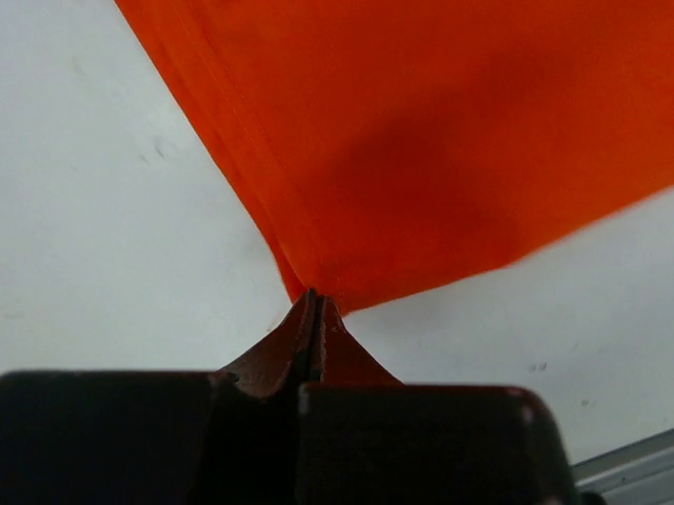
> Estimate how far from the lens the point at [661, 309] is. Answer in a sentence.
Looking through the camera, the point at [661, 309] is about 20.4 centimeters away.
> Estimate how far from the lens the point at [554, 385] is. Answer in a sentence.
Looking through the camera, the point at [554, 385] is about 22.3 centimeters away.
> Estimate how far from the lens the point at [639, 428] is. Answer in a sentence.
Looking through the camera, the point at [639, 428] is about 23.7 centimeters away.
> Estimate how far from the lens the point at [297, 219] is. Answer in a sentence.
Looking through the camera, the point at [297, 219] is about 17.9 centimeters away.
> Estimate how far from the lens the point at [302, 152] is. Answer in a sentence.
Looking through the camera, the point at [302, 152] is about 16.7 centimeters away.
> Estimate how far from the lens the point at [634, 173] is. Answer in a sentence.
Looking through the camera, the point at [634, 173] is about 17.2 centimeters away.
